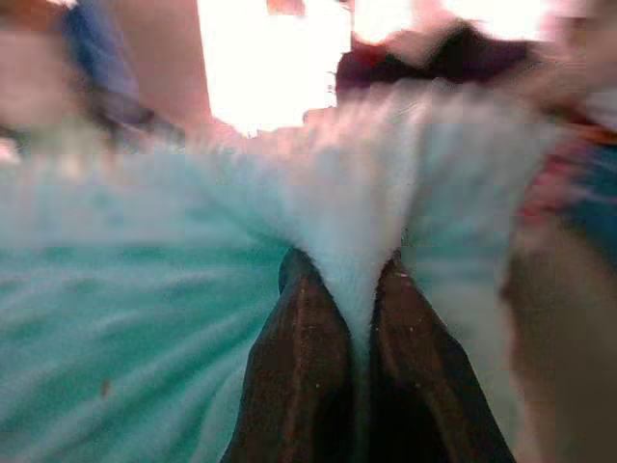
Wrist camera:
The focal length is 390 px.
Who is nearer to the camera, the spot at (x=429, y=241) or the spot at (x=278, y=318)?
spot at (x=278, y=318)
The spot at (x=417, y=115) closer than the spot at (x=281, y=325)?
no
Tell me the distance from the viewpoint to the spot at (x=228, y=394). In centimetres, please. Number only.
9.1
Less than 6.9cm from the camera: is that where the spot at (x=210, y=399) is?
no
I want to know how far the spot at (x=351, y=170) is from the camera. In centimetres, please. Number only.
10.1
